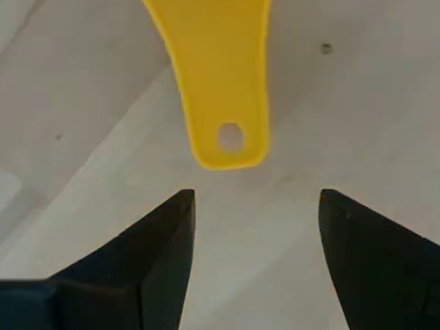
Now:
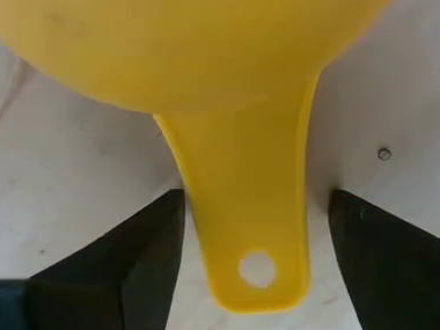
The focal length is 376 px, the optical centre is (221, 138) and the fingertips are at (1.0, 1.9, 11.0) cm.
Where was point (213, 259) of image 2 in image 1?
[195, 124]
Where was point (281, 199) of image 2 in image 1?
[247, 78]
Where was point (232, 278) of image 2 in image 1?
[209, 141]
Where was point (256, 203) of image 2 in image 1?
[226, 82]
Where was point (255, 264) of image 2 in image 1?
[227, 131]
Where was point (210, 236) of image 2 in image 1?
[192, 104]
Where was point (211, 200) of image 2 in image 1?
[192, 76]
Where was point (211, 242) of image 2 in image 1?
[193, 109]
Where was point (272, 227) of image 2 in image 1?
[239, 102]
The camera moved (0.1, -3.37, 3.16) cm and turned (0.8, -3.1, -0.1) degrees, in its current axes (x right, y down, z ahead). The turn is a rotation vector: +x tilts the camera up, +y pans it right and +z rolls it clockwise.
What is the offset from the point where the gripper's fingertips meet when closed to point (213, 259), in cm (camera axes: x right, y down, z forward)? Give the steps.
Same point in image 1: (195, 124)
Lens distortion: small
With the camera's turn undone = (195, 124) rotated by (-0.8, 3.1, 0.1) degrees = (215, 129)
Parallax in y = 129 - 259 = -130 px
Pixels from centre = 129 - 138 = -9 px
Depth = (focal length * move down - pixels from centre * move ahead) / parallax = (376 * (-3.37) - (-9) * 3.16) / (-130) = (-1267.12 - (-28.44)) / (-130) = -1238.68 / (-130) = 9.5 cm
Right of the camera = (x - centre x) * depth / focal length = (213 - 221) * 9.5 / 376 = -0.2 cm
Down from the camera = (y - centre y) * depth / focal length = (259 - 138) * 9.5 / 376 = 3.1 cm
From the fingertips = (right, down, depth) - fingertips = (-0.2, 3.1, 9.5) - (1.0, 1.9, 11.0) = (-1.2, 1.2, -1.5) cm
Would closing now pinch that exact spot? yes
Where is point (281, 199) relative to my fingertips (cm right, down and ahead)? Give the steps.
Same point in image 1: (247, 78)
Lens distortion: small
With the camera's turn undone = (247, 78) rotated by (-0.8, 3.1, 0.1) degrees = (268, 83)
Parallax in y = 83 - 199 = -116 px
Pixels from centre = 83 - 138 = -55 px
Depth = (focal length * move down - pixels from centre * move ahead) / parallax = (376 * (-3.37) - (-55) * 3.16) / (-116) = (-1267.12 - (-173.8)) / (-116) = -1093.32 / (-116) = 9.4 cm
Right of the camera = (x - centre x) * depth / focal length = (281 - 221) * 9.4 / 376 = 1.5 cm
Down from the camera = (y - centre y) * depth / focal length = (199 - 138) * 9.4 / 376 = 1.5 cm
From the fingertips = (right, down, depth) - fingertips = (1.5, 1.5, 9.4) - (1.0, 1.9, 11.0) = (0.5, -0.4, -1.6) cm
Would closing now pinch that exact spot? yes
